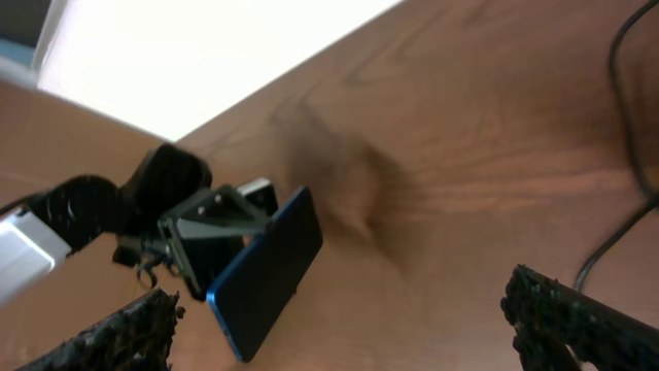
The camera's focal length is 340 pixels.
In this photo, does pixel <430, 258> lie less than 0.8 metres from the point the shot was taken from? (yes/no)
Yes.
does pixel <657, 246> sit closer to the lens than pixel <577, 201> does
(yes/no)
Yes.
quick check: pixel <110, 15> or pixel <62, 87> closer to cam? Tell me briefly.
Should be pixel <110, 15>.
